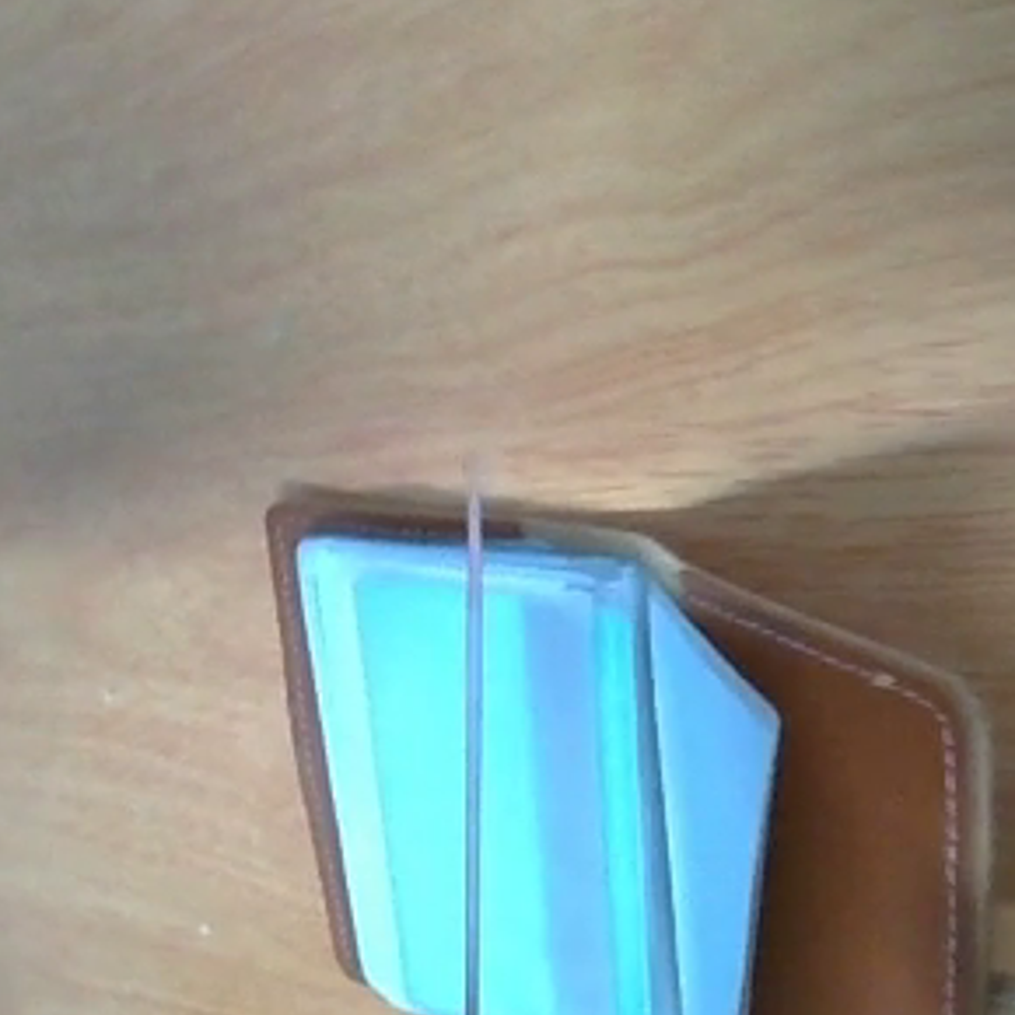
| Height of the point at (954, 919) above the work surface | 4 cm |
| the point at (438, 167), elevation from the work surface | 0 cm |
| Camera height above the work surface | 17 cm |
